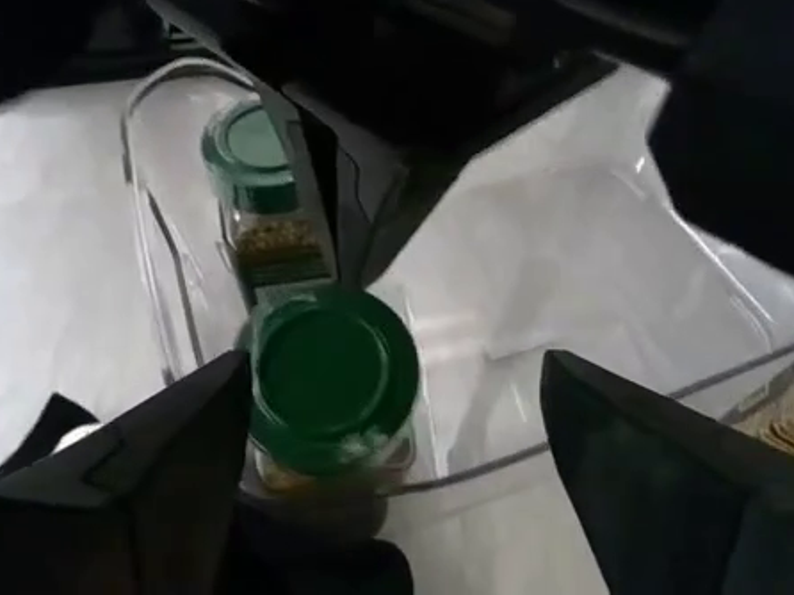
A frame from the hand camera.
Operator: From fingertips to the green-lidded jar at (332, 382), what's the distance? Reply in plain English.
Robot: About 2.0 centimeters.
